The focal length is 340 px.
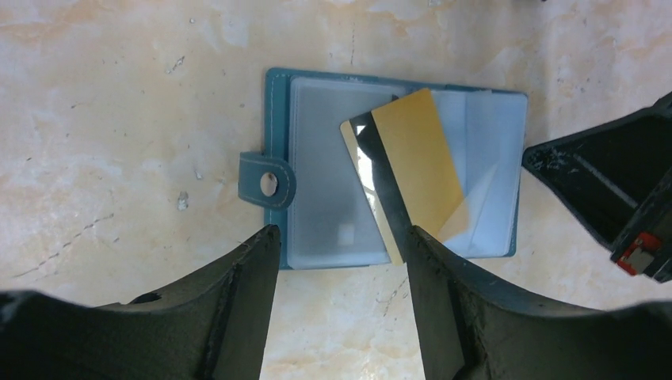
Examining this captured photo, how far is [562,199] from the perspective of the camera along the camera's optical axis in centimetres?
18.5

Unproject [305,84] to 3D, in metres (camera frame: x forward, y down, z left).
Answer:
(0.166, -0.051, 0.018)

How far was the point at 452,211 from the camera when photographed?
19.6cm

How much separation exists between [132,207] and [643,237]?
0.22 meters

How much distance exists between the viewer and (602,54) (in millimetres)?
227

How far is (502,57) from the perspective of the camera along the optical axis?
206 millimetres

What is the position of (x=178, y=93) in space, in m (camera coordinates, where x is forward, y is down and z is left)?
(0.160, -0.045, 0.077)

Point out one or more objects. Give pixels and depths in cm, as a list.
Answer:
- teal-blue leather folding card holder (325, 158): 17.3 cm
- gold plastic card (420, 165): 18.7 cm
- peach marbled tabletop (119, 119): 15.4 cm

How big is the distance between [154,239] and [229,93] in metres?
0.08

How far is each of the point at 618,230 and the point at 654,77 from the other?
0.16 metres

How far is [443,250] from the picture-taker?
112 mm

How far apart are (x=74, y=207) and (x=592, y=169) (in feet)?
0.82

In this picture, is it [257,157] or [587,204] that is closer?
[257,157]

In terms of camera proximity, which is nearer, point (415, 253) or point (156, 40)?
point (415, 253)

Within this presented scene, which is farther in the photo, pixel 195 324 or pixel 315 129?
pixel 315 129

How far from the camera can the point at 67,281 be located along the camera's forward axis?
15.8 centimetres

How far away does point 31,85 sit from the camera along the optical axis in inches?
5.66

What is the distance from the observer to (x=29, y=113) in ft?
0.47
